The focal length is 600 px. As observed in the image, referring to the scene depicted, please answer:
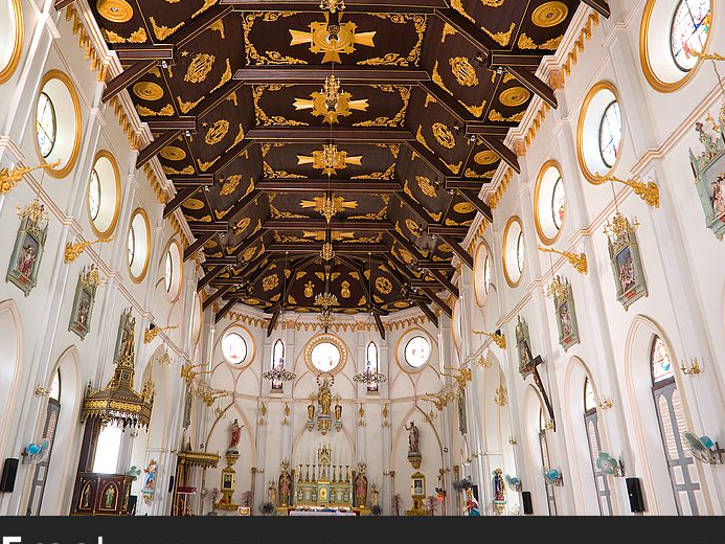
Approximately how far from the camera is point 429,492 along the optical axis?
31.9 m

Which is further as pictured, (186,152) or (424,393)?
(424,393)

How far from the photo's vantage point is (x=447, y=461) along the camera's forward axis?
98.9 feet

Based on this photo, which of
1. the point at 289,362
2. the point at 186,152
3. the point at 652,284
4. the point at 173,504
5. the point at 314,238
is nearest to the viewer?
the point at 652,284

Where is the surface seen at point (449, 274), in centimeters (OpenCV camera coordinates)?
(407, 11, 2855)

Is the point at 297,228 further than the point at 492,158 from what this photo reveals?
Yes

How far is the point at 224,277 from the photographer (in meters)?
29.0

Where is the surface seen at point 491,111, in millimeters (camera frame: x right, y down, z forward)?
(3782, -4746, 17702)

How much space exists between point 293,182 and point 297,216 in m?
3.76

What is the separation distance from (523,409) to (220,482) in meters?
18.5

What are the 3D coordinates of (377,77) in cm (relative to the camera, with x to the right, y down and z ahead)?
(43, -575, 1753)

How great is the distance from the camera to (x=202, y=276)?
28.3 metres

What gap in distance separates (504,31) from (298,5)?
16.9 feet

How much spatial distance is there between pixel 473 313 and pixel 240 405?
14828mm

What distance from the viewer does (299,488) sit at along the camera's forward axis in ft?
104

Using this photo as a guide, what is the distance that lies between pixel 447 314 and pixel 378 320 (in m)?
4.73

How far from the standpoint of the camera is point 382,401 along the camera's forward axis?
34398 mm

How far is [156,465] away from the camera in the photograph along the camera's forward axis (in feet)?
71.9

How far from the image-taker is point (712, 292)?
9558 millimetres

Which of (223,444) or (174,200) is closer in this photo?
(174,200)

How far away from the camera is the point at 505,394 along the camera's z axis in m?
20.6

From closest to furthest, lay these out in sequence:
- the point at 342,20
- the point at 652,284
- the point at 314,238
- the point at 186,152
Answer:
the point at 652,284, the point at 342,20, the point at 186,152, the point at 314,238

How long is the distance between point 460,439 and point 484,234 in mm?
10298
